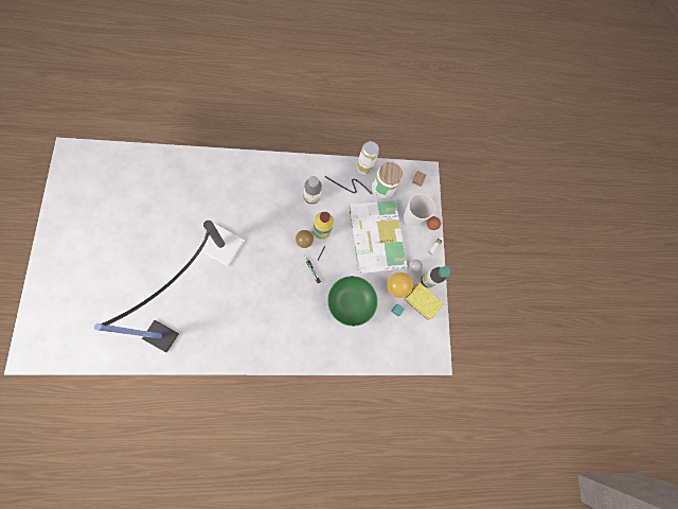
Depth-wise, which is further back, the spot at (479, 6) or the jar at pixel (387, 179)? spot at (479, 6)
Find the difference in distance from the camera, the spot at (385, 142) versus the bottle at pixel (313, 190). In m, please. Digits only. 0.90
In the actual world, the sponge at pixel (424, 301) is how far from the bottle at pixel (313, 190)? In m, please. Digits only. 0.48
